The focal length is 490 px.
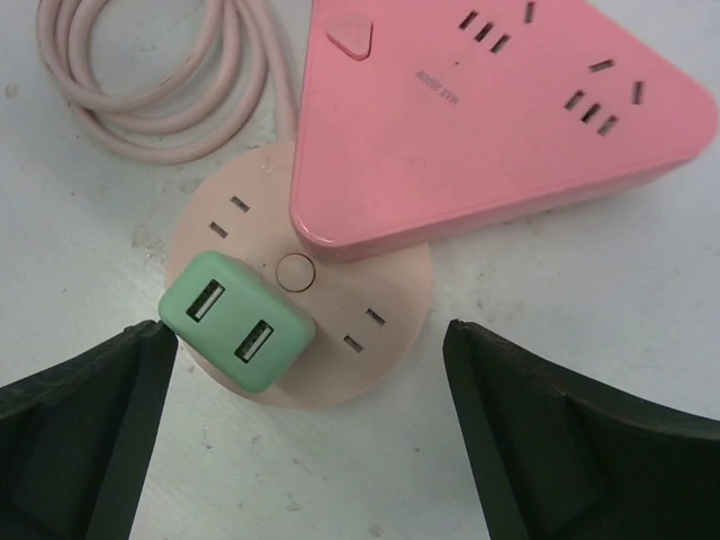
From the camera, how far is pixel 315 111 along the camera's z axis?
154mm

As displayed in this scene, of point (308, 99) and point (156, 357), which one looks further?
point (308, 99)

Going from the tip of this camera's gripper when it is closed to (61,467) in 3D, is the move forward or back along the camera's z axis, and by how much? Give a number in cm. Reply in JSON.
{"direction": "back", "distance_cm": 6.9}

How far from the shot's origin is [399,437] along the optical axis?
0.690ft

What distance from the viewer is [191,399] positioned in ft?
0.693

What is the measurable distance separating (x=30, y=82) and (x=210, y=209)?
0.120 m

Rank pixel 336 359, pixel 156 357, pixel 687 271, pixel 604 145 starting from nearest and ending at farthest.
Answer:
pixel 156 357, pixel 604 145, pixel 336 359, pixel 687 271

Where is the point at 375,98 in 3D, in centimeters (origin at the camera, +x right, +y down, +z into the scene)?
(0.4, -5.4, 15.4)

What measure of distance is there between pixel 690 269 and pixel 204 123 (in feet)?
0.705

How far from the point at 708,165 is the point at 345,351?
167 mm

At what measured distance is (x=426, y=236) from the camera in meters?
0.169

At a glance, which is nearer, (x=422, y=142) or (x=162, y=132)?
(x=422, y=142)

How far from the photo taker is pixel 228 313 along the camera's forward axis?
0.132m

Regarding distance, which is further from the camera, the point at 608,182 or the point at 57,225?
the point at 57,225

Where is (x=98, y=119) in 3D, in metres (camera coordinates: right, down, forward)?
(-0.121, -0.069, 0.214)

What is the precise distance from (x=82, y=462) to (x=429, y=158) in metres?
0.121

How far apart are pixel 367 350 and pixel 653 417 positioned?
0.368 ft

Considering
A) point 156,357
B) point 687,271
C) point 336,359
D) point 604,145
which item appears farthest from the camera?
point 687,271

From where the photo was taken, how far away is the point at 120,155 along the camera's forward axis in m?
0.213

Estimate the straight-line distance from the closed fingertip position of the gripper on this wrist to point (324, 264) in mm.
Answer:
39

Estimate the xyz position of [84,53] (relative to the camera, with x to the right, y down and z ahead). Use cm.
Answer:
(-12.7, -10.0, 21.4)

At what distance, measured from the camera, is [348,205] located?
0.152 metres

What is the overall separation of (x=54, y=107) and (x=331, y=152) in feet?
0.495

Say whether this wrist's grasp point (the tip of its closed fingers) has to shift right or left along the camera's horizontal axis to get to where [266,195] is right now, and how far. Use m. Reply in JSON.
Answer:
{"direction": "left", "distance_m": 0.020}

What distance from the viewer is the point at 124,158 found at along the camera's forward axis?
8.40 inches

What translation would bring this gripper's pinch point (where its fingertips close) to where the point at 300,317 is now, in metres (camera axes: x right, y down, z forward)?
(-0.001, -0.004, -0.008)

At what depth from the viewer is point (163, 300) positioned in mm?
132
